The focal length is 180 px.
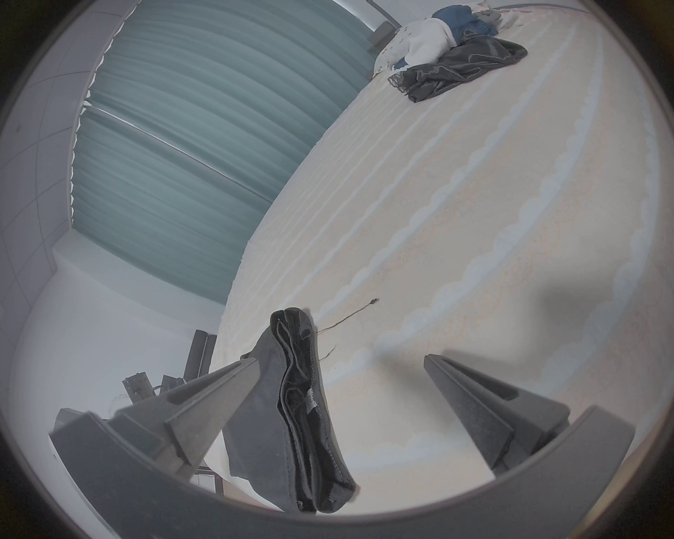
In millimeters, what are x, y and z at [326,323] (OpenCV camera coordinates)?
(-12, 60, 198)

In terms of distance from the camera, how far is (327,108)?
1.120 m

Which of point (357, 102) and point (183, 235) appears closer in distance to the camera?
point (357, 102)

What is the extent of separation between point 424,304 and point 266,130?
1.626 m

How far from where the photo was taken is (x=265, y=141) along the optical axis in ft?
3.952

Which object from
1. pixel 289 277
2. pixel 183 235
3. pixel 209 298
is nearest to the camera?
pixel 289 277

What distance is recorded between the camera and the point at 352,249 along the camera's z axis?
0.718 feet

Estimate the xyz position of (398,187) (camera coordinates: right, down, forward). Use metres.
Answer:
(0.073, -0.097, 0.199)

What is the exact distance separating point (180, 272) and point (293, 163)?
1.837 meters

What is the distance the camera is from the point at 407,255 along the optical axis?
0.498 feet

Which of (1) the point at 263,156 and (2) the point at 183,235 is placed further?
(2) the point at 183,235

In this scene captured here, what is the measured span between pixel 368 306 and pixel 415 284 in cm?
4.7

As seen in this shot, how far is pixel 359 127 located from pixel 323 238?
40.2 centimetres

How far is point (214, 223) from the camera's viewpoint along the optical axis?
1.543m

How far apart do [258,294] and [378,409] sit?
42.7 centimetres

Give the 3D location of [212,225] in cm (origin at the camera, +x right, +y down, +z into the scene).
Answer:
(-122.4, -43.8, 155.0)

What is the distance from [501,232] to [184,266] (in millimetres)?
2525

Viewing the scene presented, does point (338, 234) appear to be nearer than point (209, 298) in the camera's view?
Yes

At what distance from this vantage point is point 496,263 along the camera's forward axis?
92 millimetres

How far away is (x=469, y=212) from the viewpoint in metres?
0.119

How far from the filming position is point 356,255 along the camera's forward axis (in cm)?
20.8

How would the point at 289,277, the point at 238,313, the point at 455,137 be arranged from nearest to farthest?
the point at 455,137 < the point at 289,277 < the point at 238,313

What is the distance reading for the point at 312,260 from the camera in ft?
0.963
